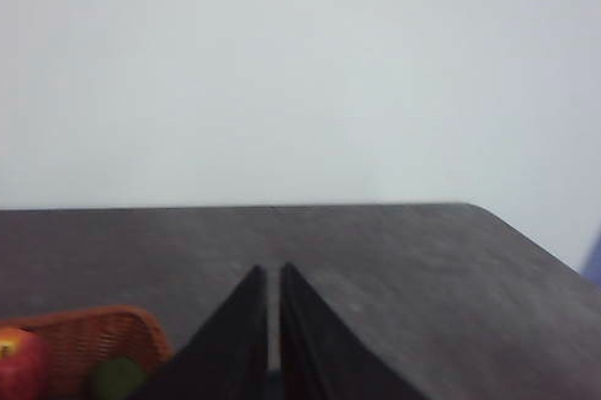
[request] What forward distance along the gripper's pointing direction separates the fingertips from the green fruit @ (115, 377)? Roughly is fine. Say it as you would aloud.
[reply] Twenty-eight centimetres
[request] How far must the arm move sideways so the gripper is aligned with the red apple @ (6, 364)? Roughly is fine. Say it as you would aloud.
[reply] Twenty-one centimetres left
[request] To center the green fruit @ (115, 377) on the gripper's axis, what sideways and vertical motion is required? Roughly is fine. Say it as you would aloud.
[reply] Fourteen centimetres left, twenty-nine centimetres down
